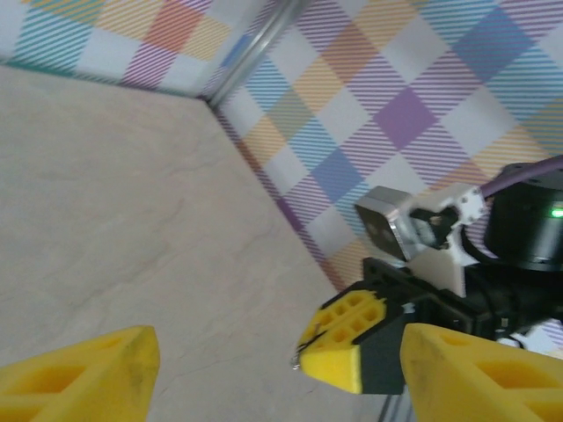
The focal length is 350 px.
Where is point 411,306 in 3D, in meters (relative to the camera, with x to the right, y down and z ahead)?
(0.084, 0.059, 0.215)

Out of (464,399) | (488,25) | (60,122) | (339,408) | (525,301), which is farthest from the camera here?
(488,25)

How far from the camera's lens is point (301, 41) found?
734 mm

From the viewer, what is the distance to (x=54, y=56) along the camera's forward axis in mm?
512

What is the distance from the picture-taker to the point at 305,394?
1.563 feet

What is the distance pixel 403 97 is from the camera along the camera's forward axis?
0.66 metres

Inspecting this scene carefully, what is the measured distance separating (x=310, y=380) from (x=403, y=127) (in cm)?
48.2

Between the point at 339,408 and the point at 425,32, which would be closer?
the point at 339,408

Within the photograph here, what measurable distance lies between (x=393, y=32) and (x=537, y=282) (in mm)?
558

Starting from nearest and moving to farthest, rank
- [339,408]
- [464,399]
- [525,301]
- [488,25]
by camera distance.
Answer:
[464,399], [525,301], [339,408], [488,25]

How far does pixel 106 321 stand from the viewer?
350mm

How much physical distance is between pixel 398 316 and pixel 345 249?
55.7 cm

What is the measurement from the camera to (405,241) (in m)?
0.21

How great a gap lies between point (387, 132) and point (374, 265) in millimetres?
481

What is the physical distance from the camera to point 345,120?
0.72 m

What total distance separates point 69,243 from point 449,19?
26.98 inches

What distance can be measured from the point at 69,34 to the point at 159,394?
50.4 cm

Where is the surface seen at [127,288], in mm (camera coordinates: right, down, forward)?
(-169, 87, 388)

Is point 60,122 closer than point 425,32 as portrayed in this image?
Yes

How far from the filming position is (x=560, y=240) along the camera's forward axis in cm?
22.0

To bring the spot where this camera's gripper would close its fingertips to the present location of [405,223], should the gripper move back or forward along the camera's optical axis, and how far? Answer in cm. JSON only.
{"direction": "forward", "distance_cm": 11.8}

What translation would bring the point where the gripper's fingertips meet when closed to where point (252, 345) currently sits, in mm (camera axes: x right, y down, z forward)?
(-34, 144, 371)

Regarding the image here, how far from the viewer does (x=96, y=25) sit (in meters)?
0.51

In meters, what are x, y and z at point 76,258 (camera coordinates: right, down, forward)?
(-0.215, 0.050, 0.369)

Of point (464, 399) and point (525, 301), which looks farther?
point (525, 301)

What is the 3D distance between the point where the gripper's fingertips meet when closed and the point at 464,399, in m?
0.04

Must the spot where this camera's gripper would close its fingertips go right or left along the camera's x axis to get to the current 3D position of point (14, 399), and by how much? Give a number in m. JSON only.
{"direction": "left", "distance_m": 0.045}
